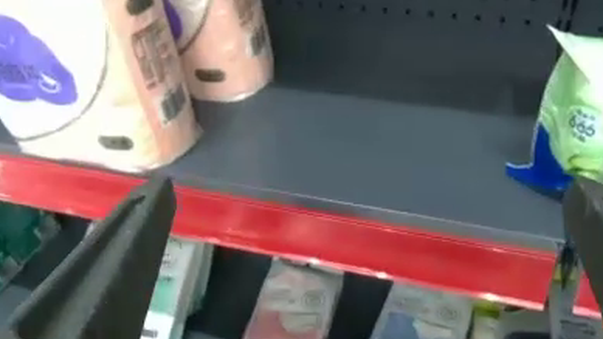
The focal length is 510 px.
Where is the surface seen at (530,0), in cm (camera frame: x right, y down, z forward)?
(22.7, -16.7, 50.9)

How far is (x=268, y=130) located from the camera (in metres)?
0.42

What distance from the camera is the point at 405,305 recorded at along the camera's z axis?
70.3 centimetres

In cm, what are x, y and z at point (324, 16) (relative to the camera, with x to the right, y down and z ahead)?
(2.6, -16.9, 58.1)

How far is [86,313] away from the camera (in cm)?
8.5

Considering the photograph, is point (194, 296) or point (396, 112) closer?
point (396, 112)

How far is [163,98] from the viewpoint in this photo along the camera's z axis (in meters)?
0.37

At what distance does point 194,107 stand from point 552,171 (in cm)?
29.3

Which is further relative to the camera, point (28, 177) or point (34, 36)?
point (28, 177)

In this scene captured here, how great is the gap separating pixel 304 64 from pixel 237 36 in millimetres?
98

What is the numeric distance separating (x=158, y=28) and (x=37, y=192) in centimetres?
18.5

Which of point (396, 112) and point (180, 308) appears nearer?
point (396, 112)

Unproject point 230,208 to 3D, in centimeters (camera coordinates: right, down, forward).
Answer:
(-5.1, 2.8, 36.7)

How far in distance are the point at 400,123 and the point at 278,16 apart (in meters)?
0.24

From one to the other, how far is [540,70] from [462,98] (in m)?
0.09

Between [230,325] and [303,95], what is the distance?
43.9 centimetres

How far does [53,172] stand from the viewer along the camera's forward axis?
0.42m

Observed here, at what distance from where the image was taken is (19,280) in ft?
2.82

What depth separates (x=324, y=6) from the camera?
577 millimetres

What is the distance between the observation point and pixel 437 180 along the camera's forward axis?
1.178 feet

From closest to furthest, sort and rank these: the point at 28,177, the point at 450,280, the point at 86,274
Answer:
1. the point at 86,274
2. the point at 450,280
3. the point at 28,177

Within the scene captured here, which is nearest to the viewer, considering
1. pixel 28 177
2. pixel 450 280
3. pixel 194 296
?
pixel 450 280

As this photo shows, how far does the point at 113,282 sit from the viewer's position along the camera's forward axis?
0.309 ft
